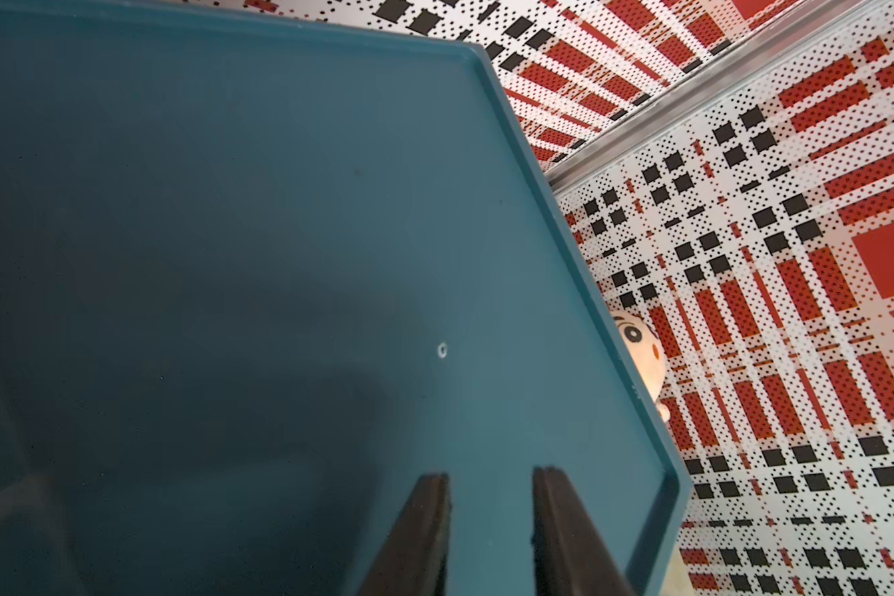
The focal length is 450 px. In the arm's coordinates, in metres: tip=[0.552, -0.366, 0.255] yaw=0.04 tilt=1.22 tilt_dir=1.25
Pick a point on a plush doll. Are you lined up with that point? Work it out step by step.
Plush doll: pixel (643, 343)
Spot straight below the gripper: (436, 500)
Offset right in the image ≈ 0.367 m
Offset up in the image ≈ 0.177 m
Image right, in the arm's axes = (cos(yaw), sin(yaw)) = (cos(0.04), sin(0.04)) = (0.999, 0.040)
Image up, in the arm's axes = (-sin(yaw), cos(yaw)) = (-0.040, 0.999)
Move = offset right × image right + offset up × image up = 0.367 × (0.999, 0.040) + 0.177 × (-0.040, 0.999) = (0.360, 0.192) m
Target = tip + move = (0.552, -0.366) + (0.360, 0.192) = (0.912, -0.174) m
Length of the move = √(0.360² + 0.192²) = 0.408 m
Lined up (within 0.02 m)? 0.408 ≥ 0.02, so no
